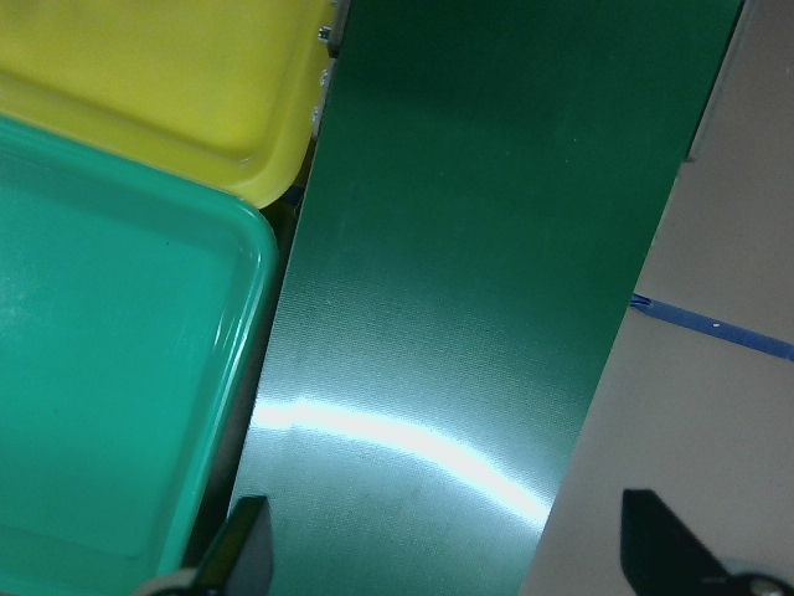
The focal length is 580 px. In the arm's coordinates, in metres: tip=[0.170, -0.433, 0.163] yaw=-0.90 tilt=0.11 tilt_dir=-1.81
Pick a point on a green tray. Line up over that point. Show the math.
Green tray: pixel (137, 270)
Spot straight below the gripper: (411, 382)
Gap right in the image ≈ -0.137 m
Gap up in the image ≈ 0.048 m
Image right, in the arm's axes = (cos(yaw), sin(yaw)) = (cos(-0.90), sin(-0.90)) = (0.622, -0.783)
Image up, in the arm's axes = (-sin(yaw), cos(yaw)) = (0.783, 0.622)
Move = gap right × image right + gap up × image up = -0.137 × (0.622, -0.783) + 0.048 × (0.783, 0.622) = (-0.048, 0.137) m
Goal = tip + move = (0.170, -0.433) + (-0.048, 0.137) = (0.122, -0.296) m
Distance to move = √((-0.048)² + 0.137²) = 0.145 m
Already lined up (within 0.02 m)? 0.145 ≥ 0.02, so no
